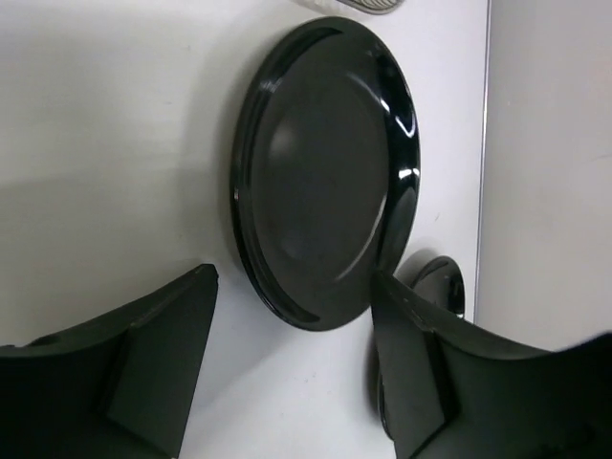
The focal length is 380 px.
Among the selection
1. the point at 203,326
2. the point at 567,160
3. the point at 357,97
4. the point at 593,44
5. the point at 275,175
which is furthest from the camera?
the point at 567,160

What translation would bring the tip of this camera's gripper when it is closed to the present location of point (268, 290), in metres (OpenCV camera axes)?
(-0.009, 0.007, 0.005)

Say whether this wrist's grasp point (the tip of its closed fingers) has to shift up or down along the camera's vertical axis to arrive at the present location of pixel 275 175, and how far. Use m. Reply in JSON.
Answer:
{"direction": "up", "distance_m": 0.041}

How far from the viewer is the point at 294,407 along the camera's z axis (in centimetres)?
20.5

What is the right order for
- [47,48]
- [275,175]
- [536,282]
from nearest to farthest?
[47,48]
[275,175]
[536,282]

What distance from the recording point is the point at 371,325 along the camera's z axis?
0.845 ft

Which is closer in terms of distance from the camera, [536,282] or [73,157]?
[73,157]

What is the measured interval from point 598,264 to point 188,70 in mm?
488

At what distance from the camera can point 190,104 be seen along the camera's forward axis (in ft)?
0.438

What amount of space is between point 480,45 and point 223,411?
36.5cm

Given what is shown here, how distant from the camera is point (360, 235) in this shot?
0.720 feet

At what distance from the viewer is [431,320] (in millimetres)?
90

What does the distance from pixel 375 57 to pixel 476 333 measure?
0.515 feet

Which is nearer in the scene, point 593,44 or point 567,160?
point 593,44

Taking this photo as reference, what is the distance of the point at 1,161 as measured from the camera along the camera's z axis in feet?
0.314

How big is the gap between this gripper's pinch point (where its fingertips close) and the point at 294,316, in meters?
0.027

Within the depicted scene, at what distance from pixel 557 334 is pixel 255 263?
0.490 meters

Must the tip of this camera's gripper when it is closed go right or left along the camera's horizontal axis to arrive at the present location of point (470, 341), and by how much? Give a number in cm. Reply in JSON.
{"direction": "right", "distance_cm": 3.9}

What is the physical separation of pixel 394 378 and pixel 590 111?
433mm

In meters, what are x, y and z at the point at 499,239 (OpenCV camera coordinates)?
(0.254, 0.008, 0.489)

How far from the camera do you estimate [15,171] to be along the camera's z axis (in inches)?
3.86

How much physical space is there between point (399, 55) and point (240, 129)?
0.151m

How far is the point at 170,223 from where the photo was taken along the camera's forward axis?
0.134 meters

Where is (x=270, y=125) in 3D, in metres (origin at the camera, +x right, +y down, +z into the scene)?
(-0.014, -0.042, 0.147)

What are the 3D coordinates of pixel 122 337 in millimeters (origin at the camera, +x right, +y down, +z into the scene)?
(-38, 22, 78)

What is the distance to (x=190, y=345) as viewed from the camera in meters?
0.119

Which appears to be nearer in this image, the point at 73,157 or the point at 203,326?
the point at 73,157
